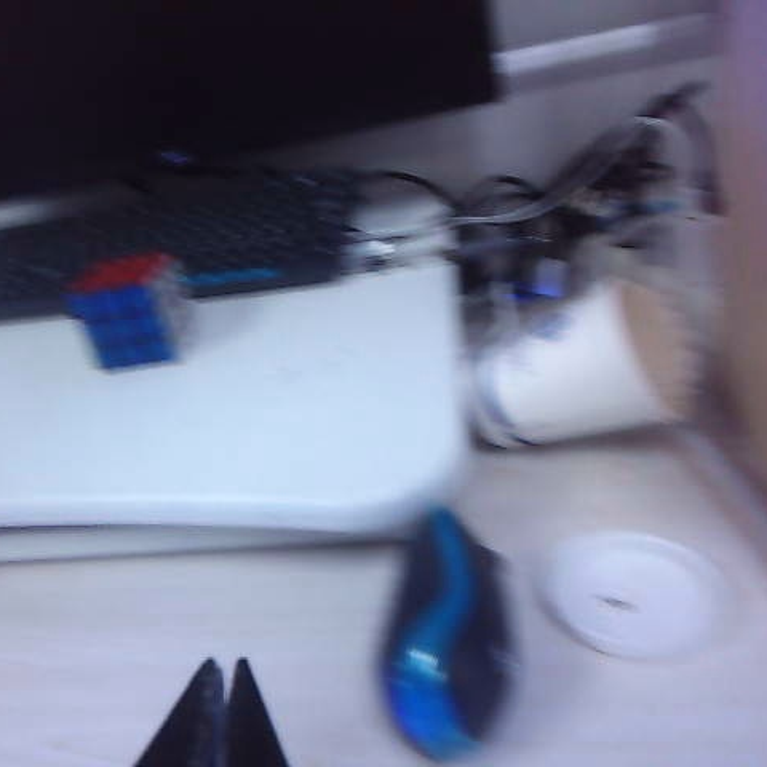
A point one quarter of the way from the white disc toward the cube at (127, 309) lies on which side of the white disc, right or left?
Left.
Which side of the white disc, left or right from the camera's view, is nearer to the cube at (127, 309) for a hand to reach in?
Left.
If the screen darkens row by row starting at the bottom, which of the white disc or the cube at (127, 309) goes dark first?
The white disc.
